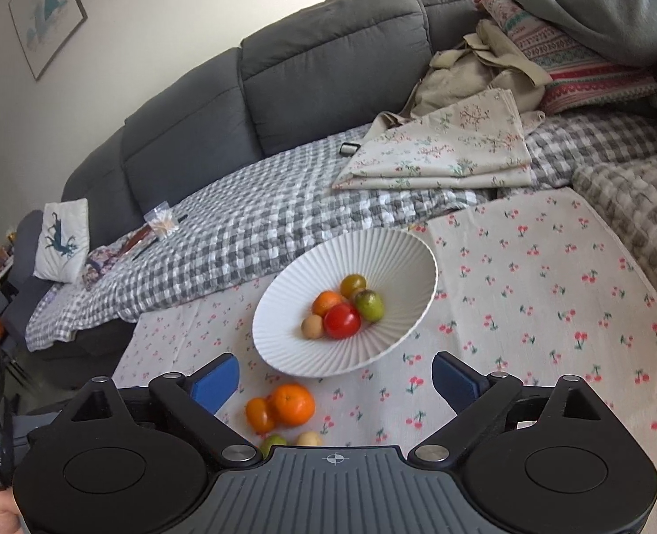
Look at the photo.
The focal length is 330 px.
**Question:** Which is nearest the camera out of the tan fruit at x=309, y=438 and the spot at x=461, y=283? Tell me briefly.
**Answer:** The tan fruit at x=309, y=438 is closest.

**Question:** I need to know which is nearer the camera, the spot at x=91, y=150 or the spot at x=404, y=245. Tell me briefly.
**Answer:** The spot at x=404, y=245 is the nearer one.

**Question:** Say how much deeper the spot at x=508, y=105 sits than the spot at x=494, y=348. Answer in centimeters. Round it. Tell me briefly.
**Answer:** Around 18 centimetres, I think.

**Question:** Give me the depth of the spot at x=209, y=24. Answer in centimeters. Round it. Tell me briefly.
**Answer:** Looks like 95 centimetres.

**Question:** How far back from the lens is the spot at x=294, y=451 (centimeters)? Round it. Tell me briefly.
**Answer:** 6 centimetres, roughly.

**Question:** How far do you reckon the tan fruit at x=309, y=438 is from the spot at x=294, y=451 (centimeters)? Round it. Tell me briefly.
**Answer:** Estimated: 23 centimetres.

